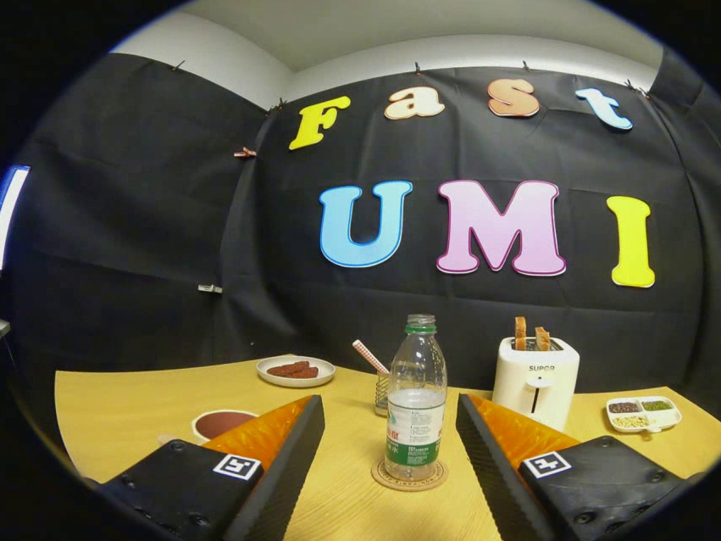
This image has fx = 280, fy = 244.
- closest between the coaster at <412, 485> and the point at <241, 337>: coaster at <412, 485>
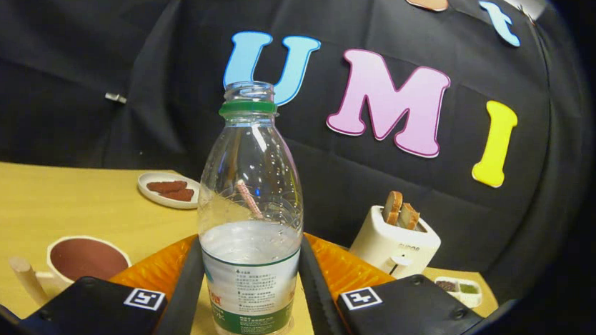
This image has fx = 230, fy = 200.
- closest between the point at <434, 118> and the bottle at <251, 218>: bottle at <251, 218>
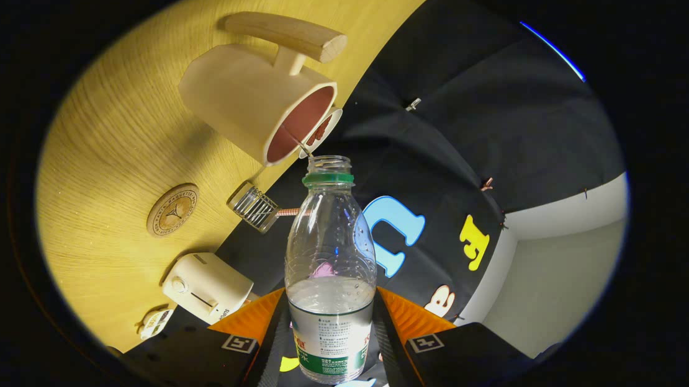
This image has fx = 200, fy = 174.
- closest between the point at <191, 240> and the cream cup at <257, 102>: cream cup at <257, 102>
